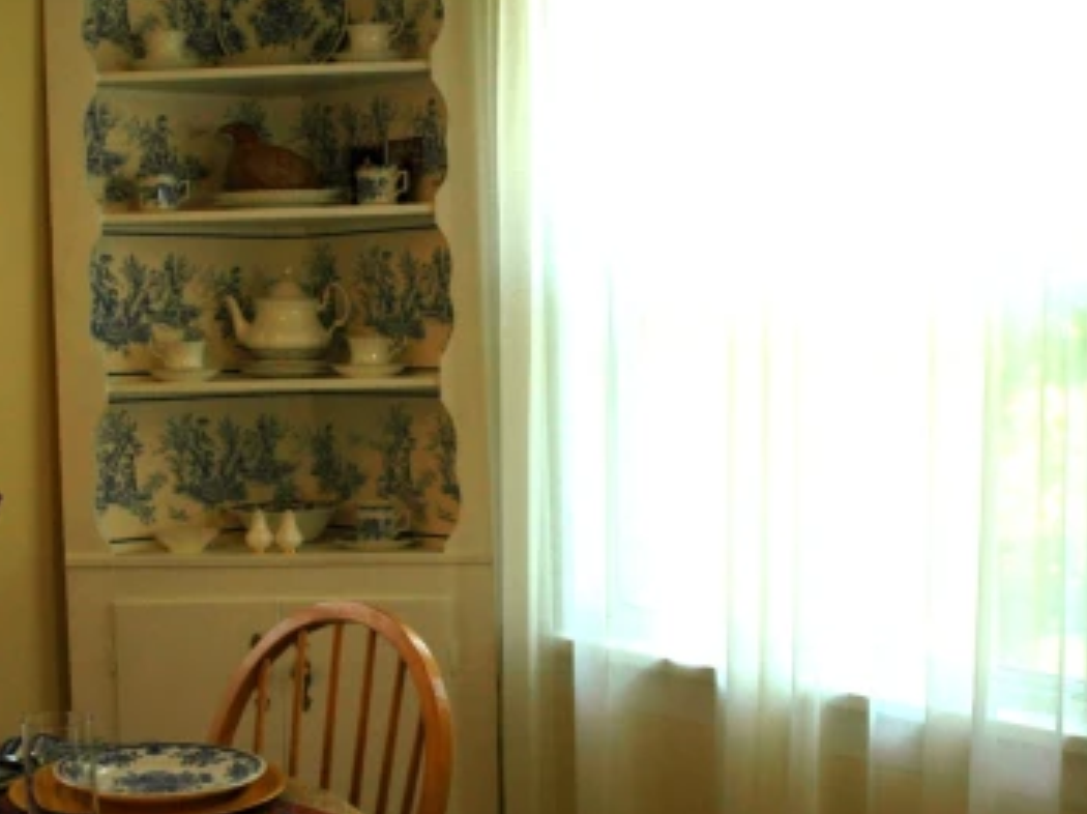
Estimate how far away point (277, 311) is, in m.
3.850
